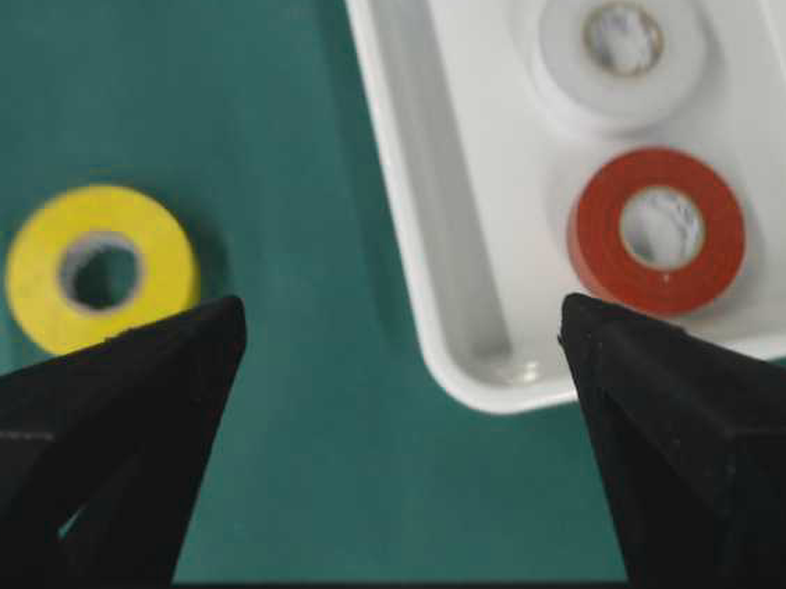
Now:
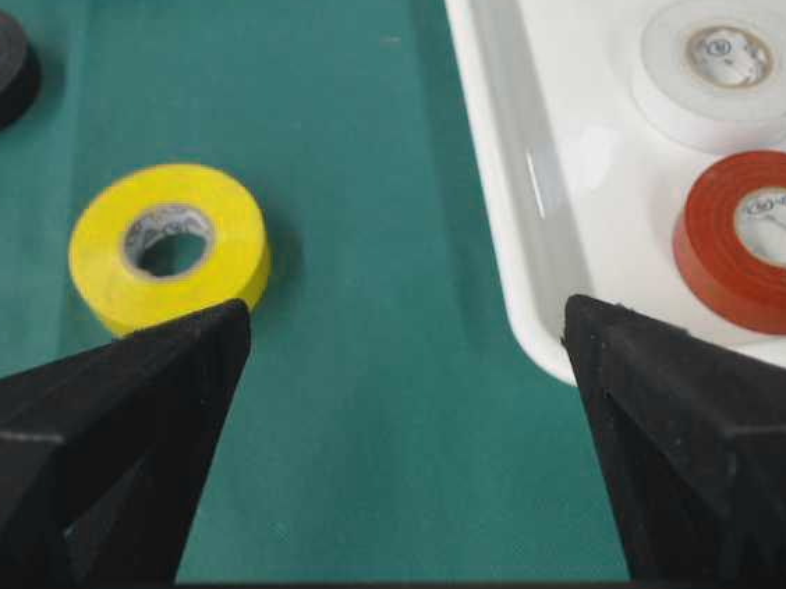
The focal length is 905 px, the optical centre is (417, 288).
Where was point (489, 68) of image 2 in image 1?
[394, 72]
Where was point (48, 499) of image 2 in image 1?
on the gripper
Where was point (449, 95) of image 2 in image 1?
[356, 79]
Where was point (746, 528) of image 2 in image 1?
on the gripper
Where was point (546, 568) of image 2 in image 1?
[455, 542]
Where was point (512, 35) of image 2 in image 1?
[415, 6]
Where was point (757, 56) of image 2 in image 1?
[649, 34]
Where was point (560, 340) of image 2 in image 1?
[464, 368]
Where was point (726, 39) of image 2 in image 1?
[621, 15]
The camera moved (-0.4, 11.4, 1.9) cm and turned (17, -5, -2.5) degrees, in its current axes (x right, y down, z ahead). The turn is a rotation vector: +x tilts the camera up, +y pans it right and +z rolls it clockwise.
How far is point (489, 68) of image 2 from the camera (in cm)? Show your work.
Same point in image 1: (394, 72)
Lens distortion: small
With the camera's turn undone = (394, 72) rotated by (-17, 5, 2.5) degrees = (477, 345)
Shift in y = 345 - 68 = 277 px
Pixels from centre = 345 - 288 = 57 px
Depth = (focal length * move down - pixels from centre * move ahead) / shift = (905 * 11.4 - 57 * 1.9) / 277 = (10317 - 108.3) / 277 = 10208.7 / 277 = 36.9 cm
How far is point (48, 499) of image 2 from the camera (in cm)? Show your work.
Same point in image 1: it moves with the camera, so can't triangulate
Estimated depth ~ 8.8 cm
